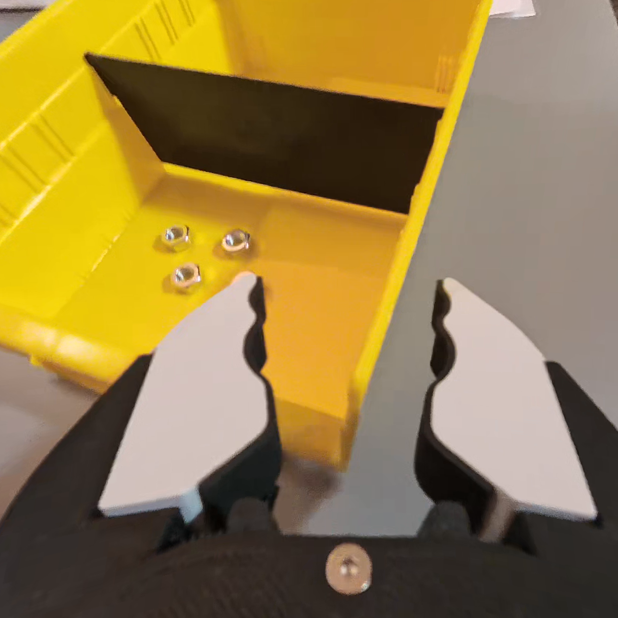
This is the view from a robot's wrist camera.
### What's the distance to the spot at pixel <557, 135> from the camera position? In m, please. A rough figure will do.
The camera is 0.25 m from the spot at pixel <557, 135>.

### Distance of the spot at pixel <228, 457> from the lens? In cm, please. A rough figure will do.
It's about 7 cm away.

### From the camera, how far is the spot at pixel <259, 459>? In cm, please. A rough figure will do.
Looks like 7 cm.

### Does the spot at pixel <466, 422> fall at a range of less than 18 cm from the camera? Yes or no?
Yes

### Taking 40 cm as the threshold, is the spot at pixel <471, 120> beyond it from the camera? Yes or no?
No

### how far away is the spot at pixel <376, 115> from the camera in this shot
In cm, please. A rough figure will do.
Close to 18 cm.

